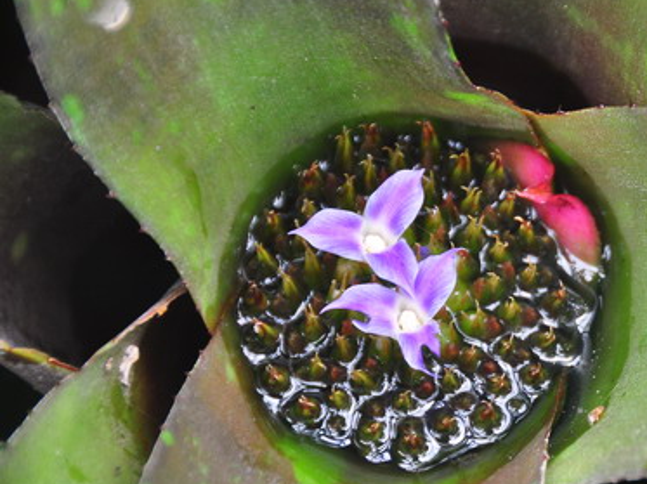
The physical length of the purple petal at pixel [333, 233] comes to roughly 1.1cm.
Side to side, the width of the purple flower at pixel [373, 228] is about 1.8cm.
The true width of the purple petal at pixel [333, 233] is 0.7cm.
The depth of the purple flower at pixel [373, 228] is 26.9cm.
